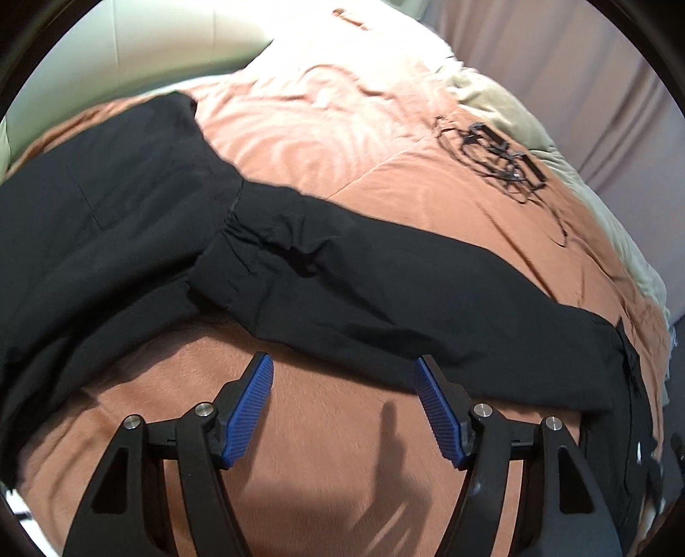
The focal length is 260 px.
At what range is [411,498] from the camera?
10.4 cm

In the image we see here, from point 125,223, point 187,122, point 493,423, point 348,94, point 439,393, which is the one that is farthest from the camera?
point 348,94

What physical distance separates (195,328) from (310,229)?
8.9cm

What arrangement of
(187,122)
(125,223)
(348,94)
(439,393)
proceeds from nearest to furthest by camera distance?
(439,393) → (125,223) → (187,122) → (348,94)

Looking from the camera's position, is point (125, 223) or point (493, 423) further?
point (125, 223)

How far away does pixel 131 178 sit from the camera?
0.396 ft

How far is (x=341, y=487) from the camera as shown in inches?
3.99

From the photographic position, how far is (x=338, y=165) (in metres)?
0.256

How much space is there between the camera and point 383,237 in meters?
0.196

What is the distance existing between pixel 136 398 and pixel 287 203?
14.5cm

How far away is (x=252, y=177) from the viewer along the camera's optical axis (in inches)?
8.24

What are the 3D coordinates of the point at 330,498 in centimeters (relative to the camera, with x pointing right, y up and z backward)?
(-0.5, -10.2, -9.7)

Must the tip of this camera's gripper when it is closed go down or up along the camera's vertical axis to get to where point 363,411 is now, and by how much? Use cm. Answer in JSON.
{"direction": "down", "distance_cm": 3.1}

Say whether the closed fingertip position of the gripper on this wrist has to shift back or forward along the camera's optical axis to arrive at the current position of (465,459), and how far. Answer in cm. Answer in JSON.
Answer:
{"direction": "back", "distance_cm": 7.4}

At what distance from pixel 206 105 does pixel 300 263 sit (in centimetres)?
33.5

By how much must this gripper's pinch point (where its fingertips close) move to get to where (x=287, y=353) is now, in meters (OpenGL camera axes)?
(-0.028, 0.000, -0.005)

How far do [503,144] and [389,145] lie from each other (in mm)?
377

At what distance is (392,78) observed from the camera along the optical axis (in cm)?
40.2

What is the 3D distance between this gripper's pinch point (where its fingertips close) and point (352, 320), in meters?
0.023

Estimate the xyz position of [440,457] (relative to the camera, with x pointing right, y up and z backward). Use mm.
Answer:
(58, -99, -121)

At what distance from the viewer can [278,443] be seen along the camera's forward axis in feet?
0.352

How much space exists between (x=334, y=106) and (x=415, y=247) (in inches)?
12.05

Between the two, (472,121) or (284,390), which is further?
(472,121)

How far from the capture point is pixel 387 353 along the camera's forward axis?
5.76 inches

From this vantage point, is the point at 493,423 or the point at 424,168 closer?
the point at 493,423

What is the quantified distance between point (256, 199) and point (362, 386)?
129mm

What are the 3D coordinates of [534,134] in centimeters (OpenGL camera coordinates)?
(65.9, 52.5, -58.8)
